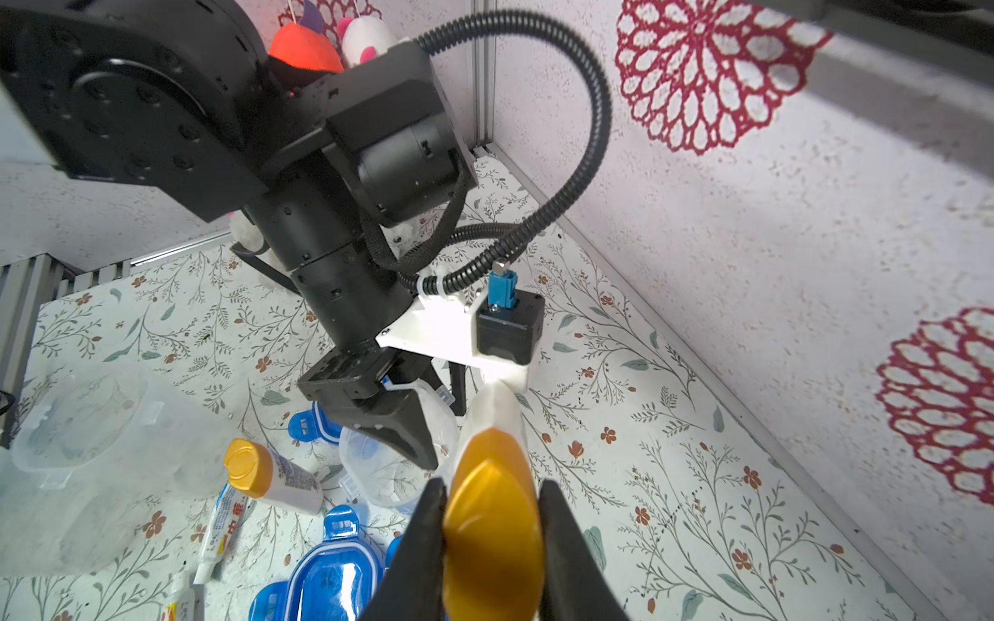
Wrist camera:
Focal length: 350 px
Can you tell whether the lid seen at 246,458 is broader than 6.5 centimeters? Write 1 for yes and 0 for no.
0
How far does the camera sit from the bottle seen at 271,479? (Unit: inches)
approximately 10.3 inches
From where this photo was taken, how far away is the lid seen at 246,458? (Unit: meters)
approximately 0.254 meters
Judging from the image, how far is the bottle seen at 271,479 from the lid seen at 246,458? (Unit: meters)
approximately 0.024 meters
